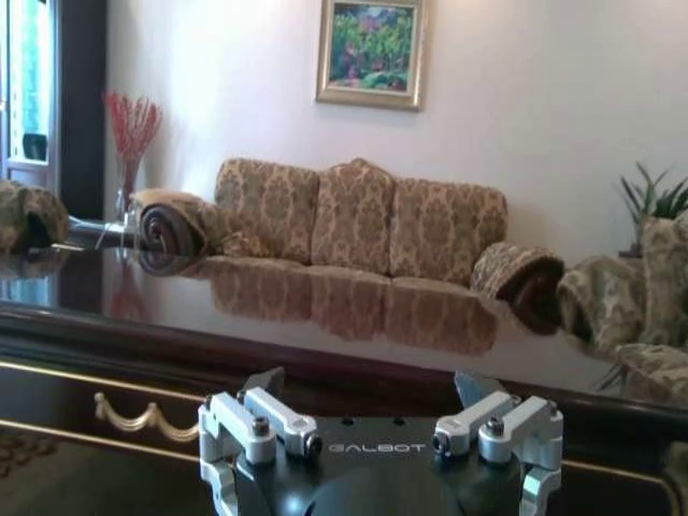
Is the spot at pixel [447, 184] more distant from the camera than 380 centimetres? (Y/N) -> N.
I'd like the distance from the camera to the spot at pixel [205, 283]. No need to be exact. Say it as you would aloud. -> One hundred five centimetres.
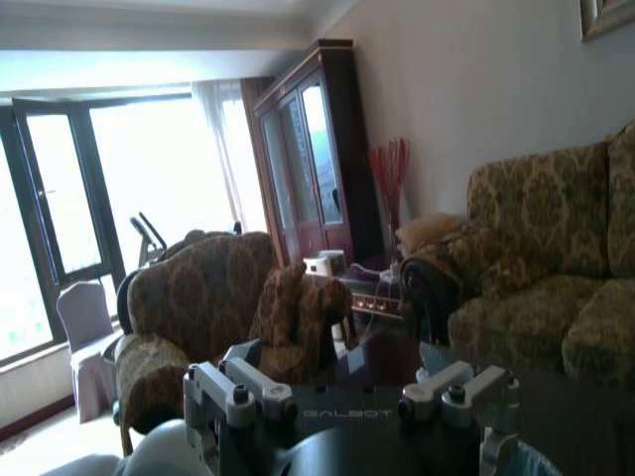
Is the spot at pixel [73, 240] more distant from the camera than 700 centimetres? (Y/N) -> N.
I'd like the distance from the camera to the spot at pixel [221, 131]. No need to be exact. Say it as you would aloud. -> Four hundred eighteen centimetres.
